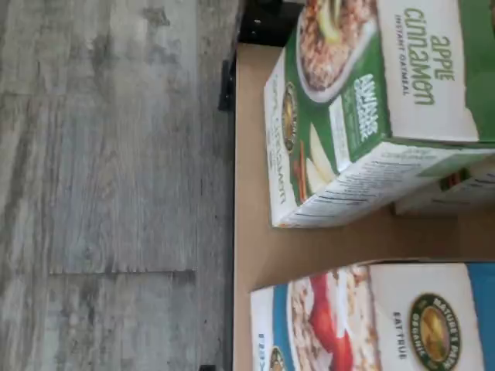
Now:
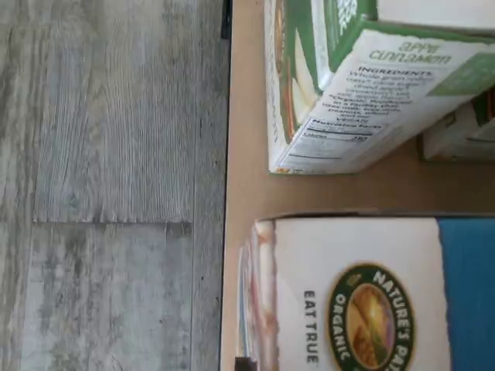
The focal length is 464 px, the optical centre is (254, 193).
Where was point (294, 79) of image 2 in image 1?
[308, 159]
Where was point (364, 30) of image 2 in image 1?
[382, 142]
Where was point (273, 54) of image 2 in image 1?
[280, 133]
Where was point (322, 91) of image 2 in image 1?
[339, 173]
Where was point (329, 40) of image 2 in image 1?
[350, 141]
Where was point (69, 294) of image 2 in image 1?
[83, 341]
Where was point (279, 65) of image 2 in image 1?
[289, 144]
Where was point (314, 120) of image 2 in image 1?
[326, 191]
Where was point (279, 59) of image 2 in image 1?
[289, 139]
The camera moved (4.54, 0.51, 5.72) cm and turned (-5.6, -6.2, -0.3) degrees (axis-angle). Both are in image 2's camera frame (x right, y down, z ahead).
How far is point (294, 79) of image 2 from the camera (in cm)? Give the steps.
Match in image 1: (308, 159)
Lens distortion: small
Without the rotation = (308, 159) rotated by (5.6, 6.2, 0.3) degrees = (361, 112)
Shift in x = 361 − 294 = 67 px
Pixels from centre = 361 − 254 = 107 px
Depth = (focal length × move right − pixels from centre × move ahead) / shift = (464 × 4.54 − 107 × 5.72) / 67 = (2106.56 − 612.04) / 67 = 1494.52 / 67 = 22.3 cm
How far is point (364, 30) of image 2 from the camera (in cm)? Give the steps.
Match in image 1: (382, 142)
Lens distortion: small
Without the rotation = (382, 142) rotated by (5.6, 6.2, 0.3) degrees = (441, 93)
Shift in x = 441 − 364 = 77 px
Pixels from centre = 441 − 254 = 187 px
Depth = (focal length × move right − pixels from centre × move ahead) / shift = (464 × 4.54 − 187 × 5.72) / 77 = (2106.56 − 1069.64) / 77 = 1036.92 / 77 = 13.5 cm
